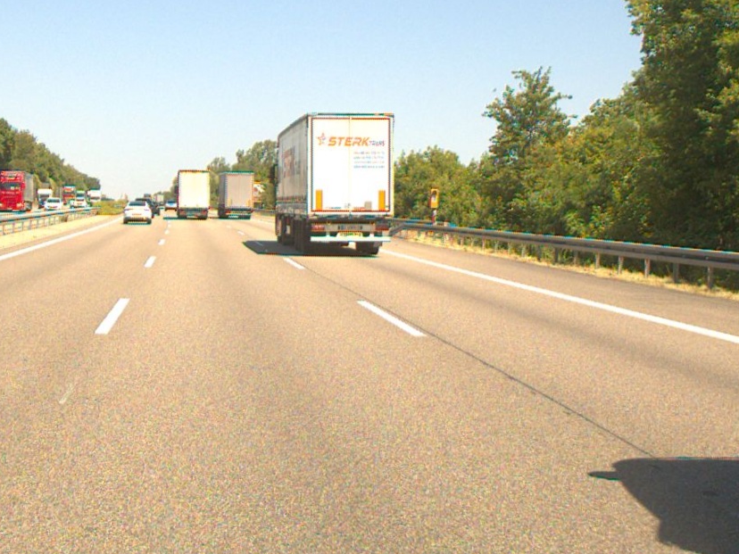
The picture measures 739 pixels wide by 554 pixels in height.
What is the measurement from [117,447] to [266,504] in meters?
1.81

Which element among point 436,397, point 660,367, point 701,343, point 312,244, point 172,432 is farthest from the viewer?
point 312,244

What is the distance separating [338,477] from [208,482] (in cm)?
73

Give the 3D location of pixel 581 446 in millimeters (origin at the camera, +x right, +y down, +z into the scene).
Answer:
(1339, 1021, 9400)

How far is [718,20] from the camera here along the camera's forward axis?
37.4 m

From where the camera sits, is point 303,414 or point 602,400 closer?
point 303,414

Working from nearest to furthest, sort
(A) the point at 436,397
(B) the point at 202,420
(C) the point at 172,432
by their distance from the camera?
1. (C) the point at 172,432
2. (B) the point at 202,420
3. (A) the point at 436,397

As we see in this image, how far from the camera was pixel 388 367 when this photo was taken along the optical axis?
44.8 ft

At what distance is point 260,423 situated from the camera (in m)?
9.97

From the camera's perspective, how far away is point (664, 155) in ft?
128

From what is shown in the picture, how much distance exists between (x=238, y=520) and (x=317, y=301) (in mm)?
15247

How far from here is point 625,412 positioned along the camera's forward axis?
428 inches

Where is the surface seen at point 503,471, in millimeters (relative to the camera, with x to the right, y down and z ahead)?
(766, 1062, 8450)

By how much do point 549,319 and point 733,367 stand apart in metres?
5.51

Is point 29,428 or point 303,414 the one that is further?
point 303,414

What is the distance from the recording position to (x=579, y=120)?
2514 inches

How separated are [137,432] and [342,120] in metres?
32.3

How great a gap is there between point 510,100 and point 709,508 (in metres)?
56.1

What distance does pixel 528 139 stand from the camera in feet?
206

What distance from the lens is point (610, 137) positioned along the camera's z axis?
5502 cm

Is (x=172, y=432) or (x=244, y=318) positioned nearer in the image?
(x=172, y=432)

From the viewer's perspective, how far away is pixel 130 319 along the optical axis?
18407mm

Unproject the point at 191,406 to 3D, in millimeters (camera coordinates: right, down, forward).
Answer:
(-1338, 928, 10826)
